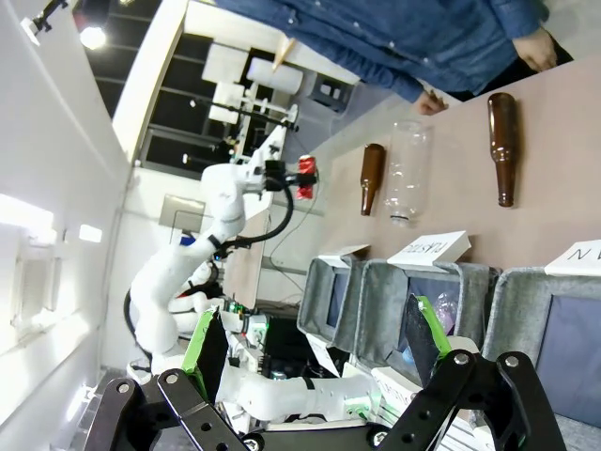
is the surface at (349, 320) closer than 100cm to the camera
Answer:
yes
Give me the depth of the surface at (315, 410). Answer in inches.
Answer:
31.0in
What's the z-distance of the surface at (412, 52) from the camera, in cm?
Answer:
57.0cm
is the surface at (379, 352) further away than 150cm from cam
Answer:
no
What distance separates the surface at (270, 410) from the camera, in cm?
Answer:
72.5cm
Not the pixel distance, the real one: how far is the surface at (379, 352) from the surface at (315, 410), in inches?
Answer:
10.0in
